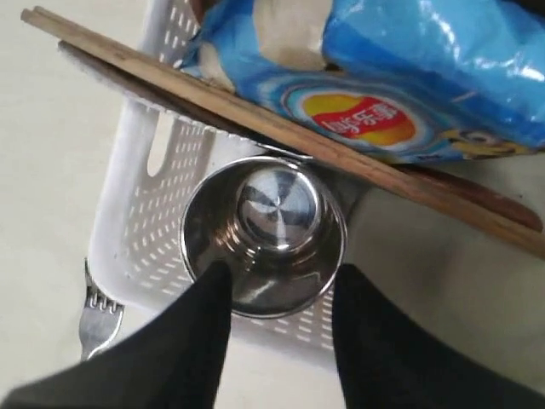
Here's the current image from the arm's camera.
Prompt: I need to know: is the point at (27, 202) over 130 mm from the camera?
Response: yes

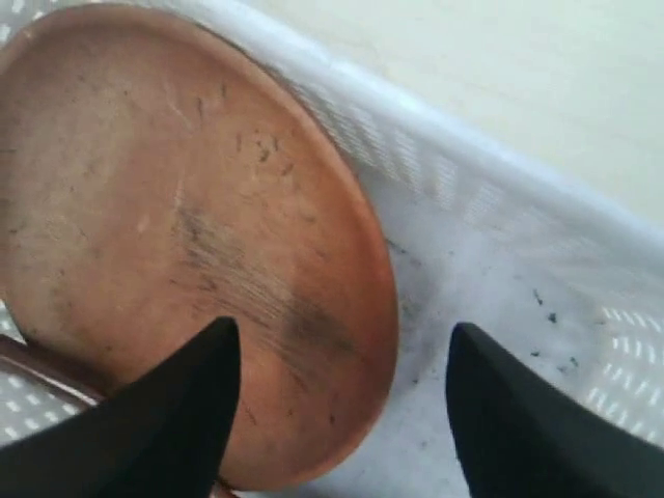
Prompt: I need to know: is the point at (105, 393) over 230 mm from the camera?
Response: no

